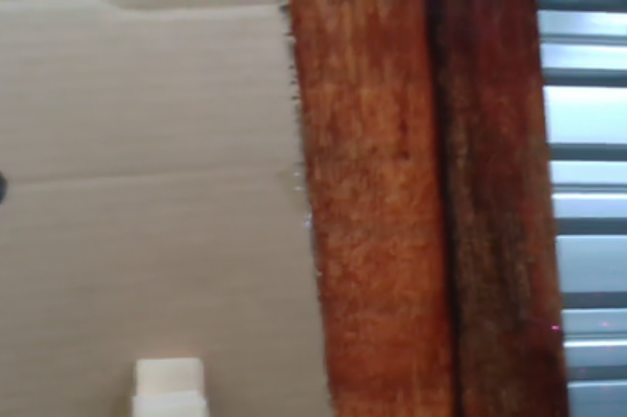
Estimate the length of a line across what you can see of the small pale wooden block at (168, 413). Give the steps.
True span ≈ 2.9 cm
Endpoints: (134, 416), (207, 411)
Span in pixels = √((207 − 134)² + (416 − 411)²) = 73 px
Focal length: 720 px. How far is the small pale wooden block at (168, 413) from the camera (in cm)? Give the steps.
Distance = focal length × true span ÷ span in pixels = 720 × 2.9 ÷ 73 = 28.6 cm
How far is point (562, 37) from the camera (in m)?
0.384
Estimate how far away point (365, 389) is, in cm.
37.5
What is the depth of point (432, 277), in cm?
37.8
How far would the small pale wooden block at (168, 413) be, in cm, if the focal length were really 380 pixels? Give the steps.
Distance = focal length × true span ÷ span in pixels = 380 × 2.9 ÷ 73 = 15.1 cm
